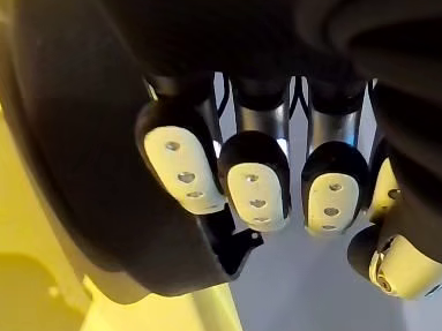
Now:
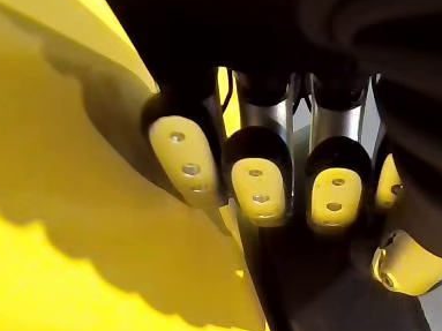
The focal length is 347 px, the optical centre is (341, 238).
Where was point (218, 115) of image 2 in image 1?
on the gripper
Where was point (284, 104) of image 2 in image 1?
on the gripper
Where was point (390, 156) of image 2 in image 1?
on the gripper
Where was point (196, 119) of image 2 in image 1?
on the gripper
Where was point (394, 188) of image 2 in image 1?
on the gripper
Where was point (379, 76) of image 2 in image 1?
on the gripper
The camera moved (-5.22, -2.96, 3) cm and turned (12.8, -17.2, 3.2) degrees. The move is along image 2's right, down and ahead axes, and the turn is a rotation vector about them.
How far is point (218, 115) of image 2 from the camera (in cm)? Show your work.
Same point in image 1: it moves with the camera, so can't triangulate
Estimated depth ≈ 9.2 cm
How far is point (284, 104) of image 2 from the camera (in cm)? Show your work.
Same point in image 1: it moves with the camera, so can't triangulate
Estimated depth ≈ 9.6 cm
